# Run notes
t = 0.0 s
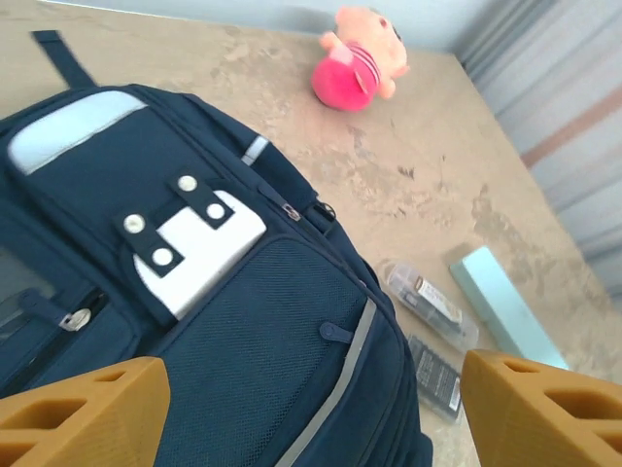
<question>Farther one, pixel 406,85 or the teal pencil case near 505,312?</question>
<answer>pixel 406,85</answer>
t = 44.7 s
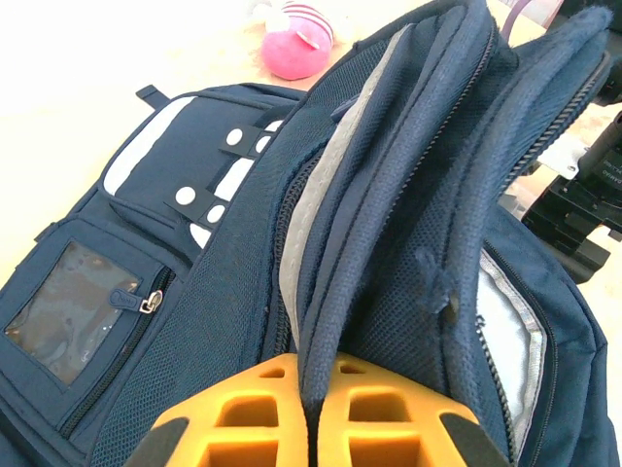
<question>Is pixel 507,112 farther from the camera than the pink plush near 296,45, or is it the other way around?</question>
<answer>the pink plush near 296,45</answer>
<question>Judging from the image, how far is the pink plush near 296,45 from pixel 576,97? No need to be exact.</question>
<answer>about 43 centimeters</answer>
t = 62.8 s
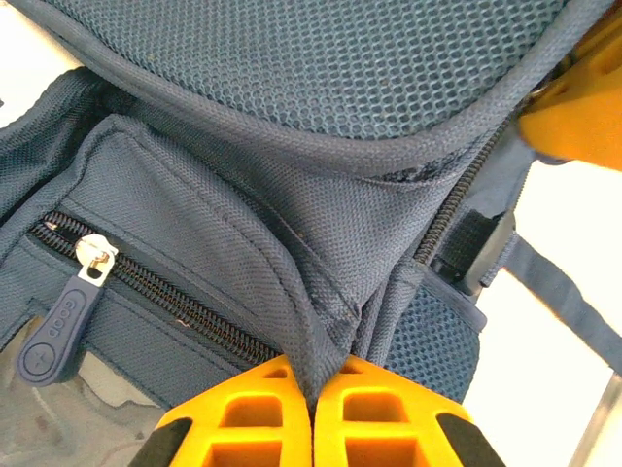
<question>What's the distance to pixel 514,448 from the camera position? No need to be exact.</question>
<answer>about 22 centimeters</answer>
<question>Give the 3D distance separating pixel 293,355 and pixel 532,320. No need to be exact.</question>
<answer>about 22 centimeters</answer>
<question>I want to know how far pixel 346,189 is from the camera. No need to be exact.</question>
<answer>about 9 centimeters</answer>
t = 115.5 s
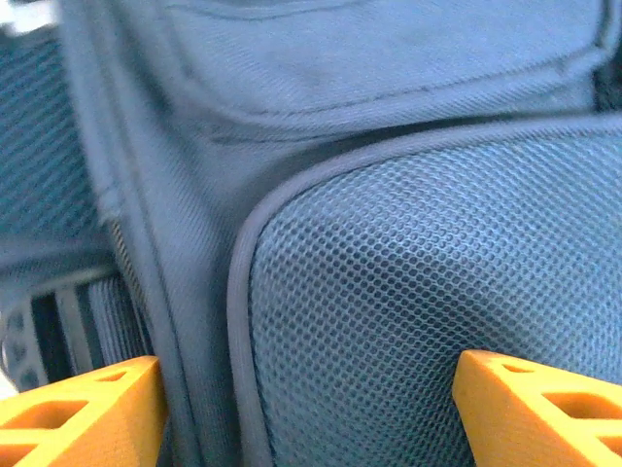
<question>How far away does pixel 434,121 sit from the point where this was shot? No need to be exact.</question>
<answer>about 10 centimeters</answer>
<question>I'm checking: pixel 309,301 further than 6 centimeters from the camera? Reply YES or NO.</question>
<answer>YES</answer>
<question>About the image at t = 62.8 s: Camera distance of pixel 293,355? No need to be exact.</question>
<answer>about 8 centimeters</answer>
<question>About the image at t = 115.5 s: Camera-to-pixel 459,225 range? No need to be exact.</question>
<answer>about 9 centimeters</answer>
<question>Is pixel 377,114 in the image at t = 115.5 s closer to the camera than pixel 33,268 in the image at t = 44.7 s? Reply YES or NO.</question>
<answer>YES</answer>
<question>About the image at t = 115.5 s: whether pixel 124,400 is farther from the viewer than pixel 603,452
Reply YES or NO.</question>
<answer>YES</answer>
